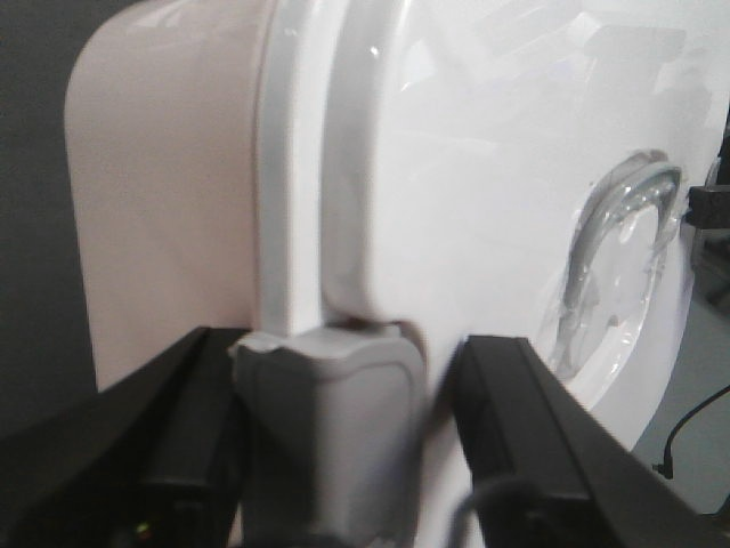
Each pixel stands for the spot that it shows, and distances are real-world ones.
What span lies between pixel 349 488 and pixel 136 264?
2.51 inches

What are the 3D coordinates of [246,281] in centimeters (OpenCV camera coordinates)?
(-1.8, 0.5, 9.6)

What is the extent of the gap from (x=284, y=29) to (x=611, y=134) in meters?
0.11

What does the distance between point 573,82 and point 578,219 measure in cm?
4.5

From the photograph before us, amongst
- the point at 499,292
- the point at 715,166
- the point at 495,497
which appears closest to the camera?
the point at 495,497

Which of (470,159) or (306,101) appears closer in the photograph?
(306,101)

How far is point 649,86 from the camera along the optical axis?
0.554ft

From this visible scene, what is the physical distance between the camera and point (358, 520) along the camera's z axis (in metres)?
0.10

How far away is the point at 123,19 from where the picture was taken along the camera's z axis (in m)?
0.12

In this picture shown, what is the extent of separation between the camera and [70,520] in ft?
0.20

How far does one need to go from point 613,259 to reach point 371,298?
128 millimetres

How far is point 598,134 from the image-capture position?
15.3 cm

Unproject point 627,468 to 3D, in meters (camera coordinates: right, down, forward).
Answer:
(0.035, 0.028, 0.073)

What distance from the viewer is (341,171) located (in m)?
0.09

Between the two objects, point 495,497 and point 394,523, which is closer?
point 495,497

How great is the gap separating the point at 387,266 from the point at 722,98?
0.22 meters

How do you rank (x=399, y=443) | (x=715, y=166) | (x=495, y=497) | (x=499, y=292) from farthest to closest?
1. (x=715, y=166)
2. (x=499, y=292)
3. (x=399, y=443)
4. (x=495, y=497)

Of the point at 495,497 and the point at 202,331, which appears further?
the point at 202,331

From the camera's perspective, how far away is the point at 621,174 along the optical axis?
0.577ft

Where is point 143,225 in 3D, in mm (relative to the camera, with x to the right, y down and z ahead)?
(-42, -5, 113)

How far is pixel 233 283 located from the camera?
0.326 feet

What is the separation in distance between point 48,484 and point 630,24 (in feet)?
0.52

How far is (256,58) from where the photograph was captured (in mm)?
84
